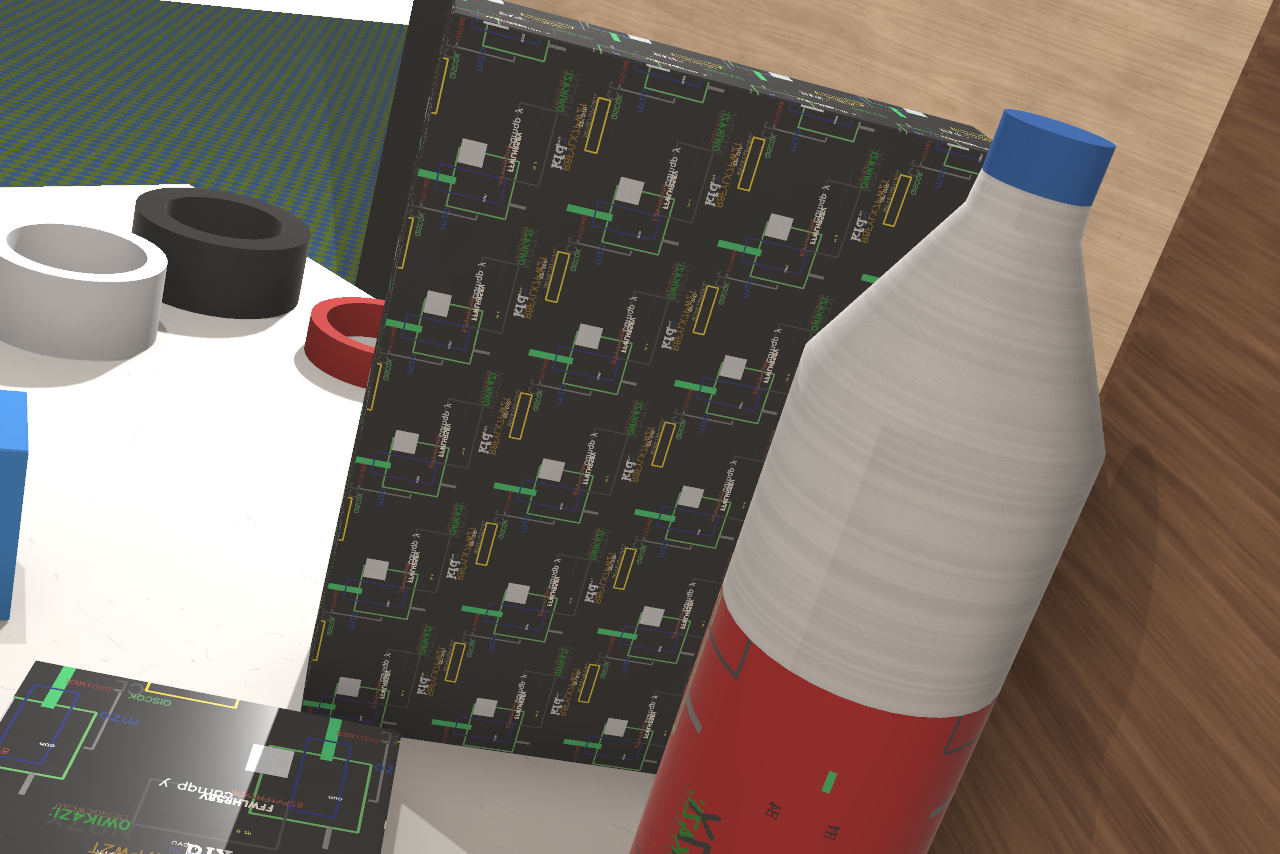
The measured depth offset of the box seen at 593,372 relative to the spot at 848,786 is 11.2cm.
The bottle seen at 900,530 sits 36.2cm from the camera.
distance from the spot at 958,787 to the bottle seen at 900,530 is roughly 12.0cm
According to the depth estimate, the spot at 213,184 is 348.6cm from the camera.
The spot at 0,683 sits 52.7cm from the camera.
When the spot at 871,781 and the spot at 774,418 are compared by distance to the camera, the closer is the spot at 871,781.
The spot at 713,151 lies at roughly 47.5cm from the camera.
